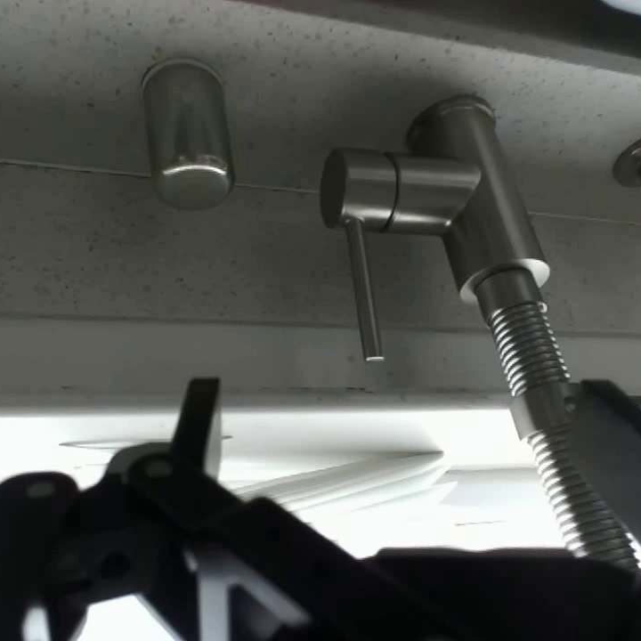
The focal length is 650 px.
Q1. gripper aperture needed for the metal cylinder near (187, 133) (inches)? Return JSON.
A1. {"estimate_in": 1.6}

Q2. Quick one: depth of the thin side lever near (363, 290) (inches)? Return JSON.
A2. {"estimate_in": 13.2}

Q3. Please, the length of the metal cylinder near (187, 133) (inches)? Return JSON.
A3. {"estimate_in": 3.1}

